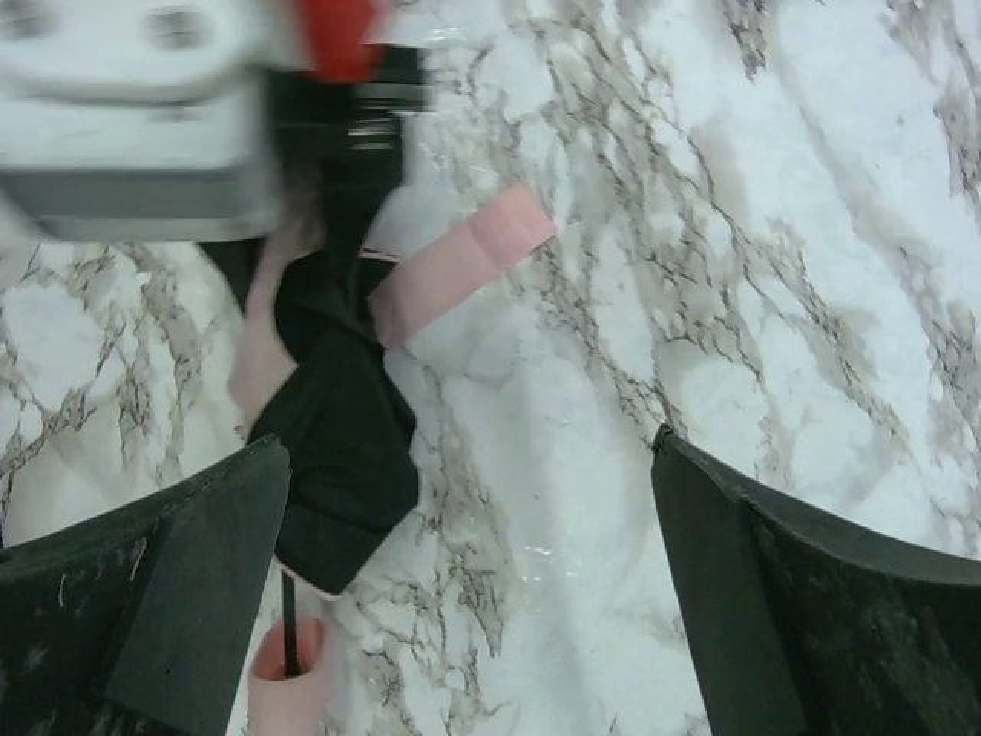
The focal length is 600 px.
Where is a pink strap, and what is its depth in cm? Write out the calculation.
Location: (423, 287)
Opposite edges: (437, 241), (474, 292)
Span in pixels = sqrt((474 - 437)^2 + (292 - 241)^2) = 63 px
True span ≈ 3.0 cm
Distance from the camera = focal length * true span / span in pixels = 600 * 3.0 / 63 = 28.6 cm
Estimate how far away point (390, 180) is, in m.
0.156
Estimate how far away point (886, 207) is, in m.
0.303
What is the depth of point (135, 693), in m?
0.086
